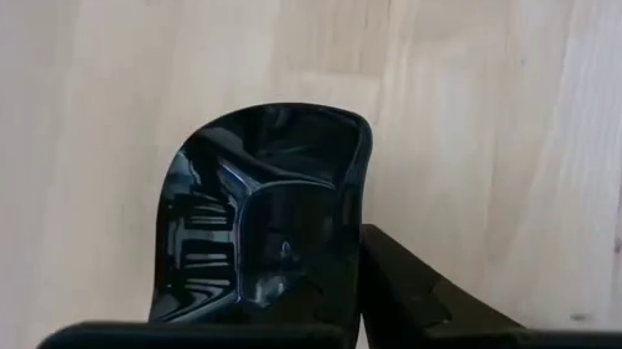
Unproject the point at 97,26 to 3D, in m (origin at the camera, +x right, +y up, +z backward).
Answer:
(-0.096, 0.066, -0.177)

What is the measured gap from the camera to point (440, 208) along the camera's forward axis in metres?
0.158

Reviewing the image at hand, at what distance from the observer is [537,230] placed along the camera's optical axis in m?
0.155

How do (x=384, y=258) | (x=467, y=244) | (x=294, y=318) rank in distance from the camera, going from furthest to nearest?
(x=467, y=244) > (x=384, y=258) > (x=294, y=318)

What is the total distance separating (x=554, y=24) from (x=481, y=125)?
50 millimetres

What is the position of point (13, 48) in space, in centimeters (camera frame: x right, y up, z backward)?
(-13.6, 5.8, -18.0)

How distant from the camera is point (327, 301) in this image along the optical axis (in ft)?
0.214

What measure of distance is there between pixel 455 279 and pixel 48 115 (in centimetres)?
18.7

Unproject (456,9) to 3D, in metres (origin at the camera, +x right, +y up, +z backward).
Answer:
(0.059, 0.068, -0.164)

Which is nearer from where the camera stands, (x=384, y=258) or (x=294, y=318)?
(x=294, y=318)

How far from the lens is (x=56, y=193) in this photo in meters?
0.173

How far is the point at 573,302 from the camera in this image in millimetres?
152

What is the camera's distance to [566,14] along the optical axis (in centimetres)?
16.0

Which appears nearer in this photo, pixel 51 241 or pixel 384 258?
pixel 384 258

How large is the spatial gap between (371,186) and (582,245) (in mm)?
83

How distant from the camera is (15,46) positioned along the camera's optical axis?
0.590ft

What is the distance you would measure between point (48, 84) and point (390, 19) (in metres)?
0.153

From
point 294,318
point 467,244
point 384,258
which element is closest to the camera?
point 294,318

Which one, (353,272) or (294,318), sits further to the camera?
(353,272)

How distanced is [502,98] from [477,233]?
0.179 feet

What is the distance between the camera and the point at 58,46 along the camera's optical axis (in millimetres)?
178

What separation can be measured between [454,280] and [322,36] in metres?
0.112

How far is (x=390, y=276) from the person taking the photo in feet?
0.247
